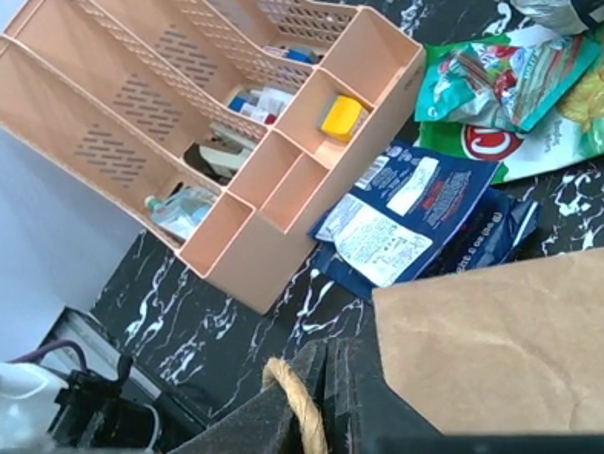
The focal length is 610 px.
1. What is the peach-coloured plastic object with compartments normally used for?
Storing and organizing small items
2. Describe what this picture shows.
A peach-coloured plastic organizer with several compartments sits on a black and white marbled surface beside some colourful packets and a piece of brown paper or cardboard, with a dark gripper at the bottom edge.
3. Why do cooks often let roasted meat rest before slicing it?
Resting helps the meat keep more of its juices when it is cut.
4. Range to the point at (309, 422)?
8.7 cm
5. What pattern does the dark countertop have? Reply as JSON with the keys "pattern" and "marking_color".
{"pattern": "marbled veins", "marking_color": "white"}
